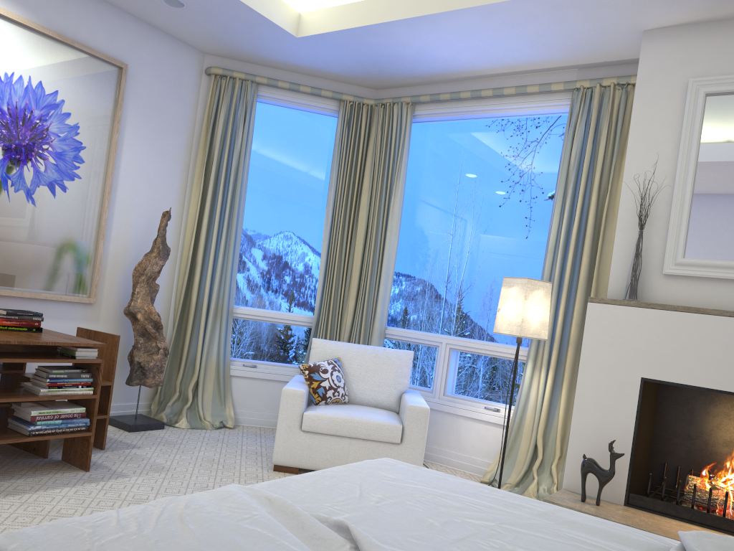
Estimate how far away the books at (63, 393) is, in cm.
290.0
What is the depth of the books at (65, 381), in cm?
289.7
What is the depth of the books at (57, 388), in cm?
289.9
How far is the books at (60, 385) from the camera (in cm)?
290.1
